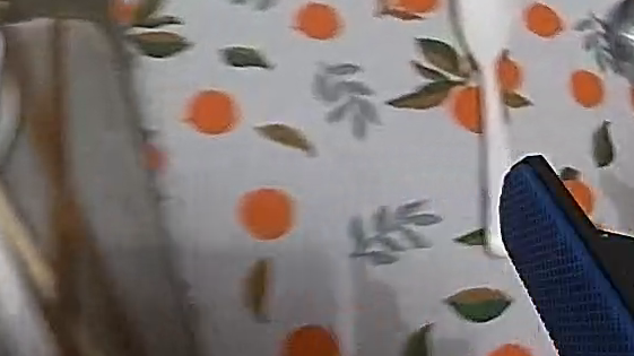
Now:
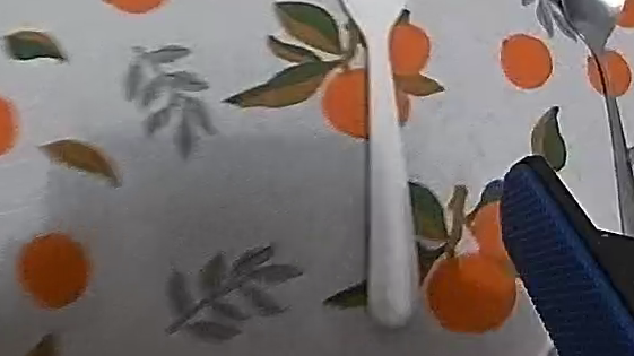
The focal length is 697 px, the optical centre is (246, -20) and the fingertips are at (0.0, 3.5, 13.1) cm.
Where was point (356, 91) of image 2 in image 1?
[473, 101]
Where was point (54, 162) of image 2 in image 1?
[265, 139]
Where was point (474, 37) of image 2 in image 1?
[552, 71]
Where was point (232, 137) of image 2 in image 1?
[391, 127]
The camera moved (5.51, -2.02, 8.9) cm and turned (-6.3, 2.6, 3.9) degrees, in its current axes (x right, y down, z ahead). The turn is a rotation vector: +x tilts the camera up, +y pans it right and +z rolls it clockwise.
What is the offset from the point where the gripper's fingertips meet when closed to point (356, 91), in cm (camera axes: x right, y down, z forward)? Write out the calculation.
In image 1: (473, 101)
Lens distortion: too large to triangulate
Depth by eye ≈ 21.4 cm
Right of the camera = (x − centre x) × depth ÷ focal length = (356 − 246) × 21.4 ÷ 697 = 3.4 cm
Down from the camera = (y − centre y) × depth ÷ focal length = (91 − (-20)) × 21.4 ÷ 697 = 3.4 cm
Offset = (right, down, depth) − fingertips = (3.4, 3.4, 21.4) − (0.0, 3.5, 13.1) = (3.4, -0.1, 8.3) cm
Between the fingers? no
